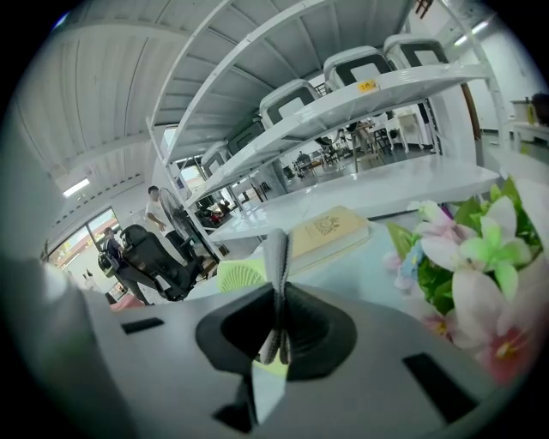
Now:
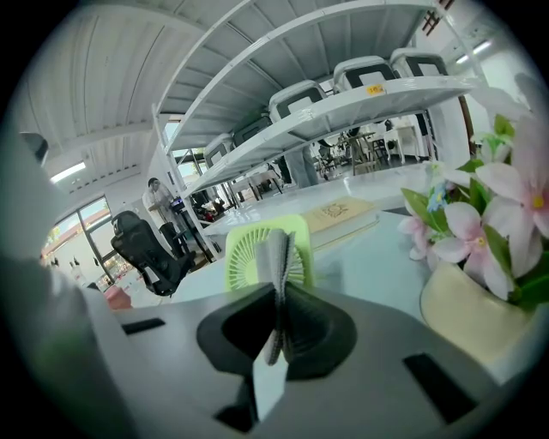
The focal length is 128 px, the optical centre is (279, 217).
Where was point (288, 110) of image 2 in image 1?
[279, 114]
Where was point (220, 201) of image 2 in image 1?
[225, 202]
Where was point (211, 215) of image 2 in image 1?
[217, 217]
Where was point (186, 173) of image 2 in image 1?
[190, 177]
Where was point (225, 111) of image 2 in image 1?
[217, 118]
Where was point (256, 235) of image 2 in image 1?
[240, 271]
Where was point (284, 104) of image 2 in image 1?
[274, 107]
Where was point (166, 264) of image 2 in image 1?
[176, 271]
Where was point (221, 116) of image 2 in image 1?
[215, 123]
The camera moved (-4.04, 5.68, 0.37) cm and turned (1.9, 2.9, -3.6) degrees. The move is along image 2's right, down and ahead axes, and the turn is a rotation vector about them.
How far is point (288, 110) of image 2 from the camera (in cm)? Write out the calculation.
In image 1: (279, 114)
Lens distortion: too large to triangulate
Estimated depth ≈ 55.0 cm
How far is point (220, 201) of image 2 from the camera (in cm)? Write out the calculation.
In image 1: (225, 202)
Lens distortion: small
Without the rotation = (225, 202) rotated by (-1.9, -2.9, 3.6) degrees = (218, 202)
Disparity in x = 218 - 220 = -2 px, too small to triangulate
Estimated depth ≈ 450.6 cm
